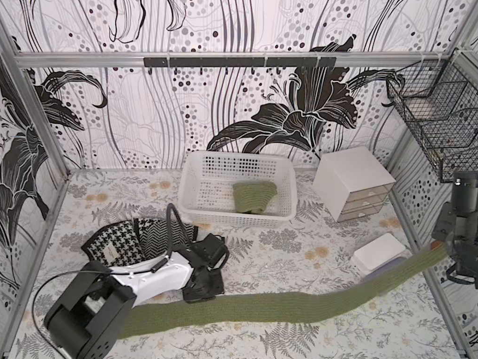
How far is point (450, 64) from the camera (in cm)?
91.8
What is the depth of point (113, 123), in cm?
111.8
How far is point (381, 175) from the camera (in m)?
1.04
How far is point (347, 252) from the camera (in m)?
1.01
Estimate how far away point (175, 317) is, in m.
0.89
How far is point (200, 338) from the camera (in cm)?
86.4
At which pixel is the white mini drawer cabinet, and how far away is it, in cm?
(351, 182), 101.0 cm
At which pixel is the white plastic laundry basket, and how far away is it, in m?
(216, 187), 1.178 m
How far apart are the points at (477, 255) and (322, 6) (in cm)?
71.3
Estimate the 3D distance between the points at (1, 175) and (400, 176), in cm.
127.2
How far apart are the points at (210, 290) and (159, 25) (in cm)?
68.0
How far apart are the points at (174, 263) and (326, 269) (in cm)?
54.3
